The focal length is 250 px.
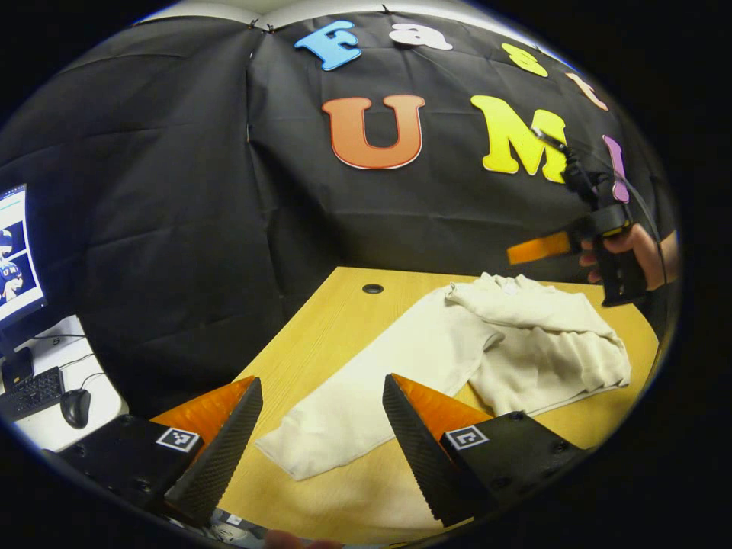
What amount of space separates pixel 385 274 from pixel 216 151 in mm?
656

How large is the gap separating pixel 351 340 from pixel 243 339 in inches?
20.77

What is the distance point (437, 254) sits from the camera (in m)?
0.689

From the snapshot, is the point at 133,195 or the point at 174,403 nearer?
the point at 133,195

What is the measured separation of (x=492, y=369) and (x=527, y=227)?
517 mm

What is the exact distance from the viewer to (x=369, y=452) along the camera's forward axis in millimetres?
188

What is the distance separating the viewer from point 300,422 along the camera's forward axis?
0.215 metres

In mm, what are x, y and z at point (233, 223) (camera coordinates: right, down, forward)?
(-388, -176, 635)

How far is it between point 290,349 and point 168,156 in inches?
26.31

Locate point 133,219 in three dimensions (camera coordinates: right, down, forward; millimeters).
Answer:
(-592, -172, 401)

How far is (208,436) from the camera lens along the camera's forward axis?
0.199 feet

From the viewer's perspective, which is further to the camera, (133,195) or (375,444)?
(133,195)

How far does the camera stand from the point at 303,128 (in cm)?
60.5

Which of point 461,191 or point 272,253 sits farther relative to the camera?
point 272,253

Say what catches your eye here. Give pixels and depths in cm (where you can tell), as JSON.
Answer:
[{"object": "table", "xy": [313, 319], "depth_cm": 43.9}, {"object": "garment", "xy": [525, 335], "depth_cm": 35.2}, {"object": "monitor", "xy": [1, 258]}, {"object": "outstretched sleeve", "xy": [374, 380], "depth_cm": 28.9}]

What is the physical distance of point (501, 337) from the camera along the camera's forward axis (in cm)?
32.5

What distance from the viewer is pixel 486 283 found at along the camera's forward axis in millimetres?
608

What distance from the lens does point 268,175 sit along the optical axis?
0.672 m
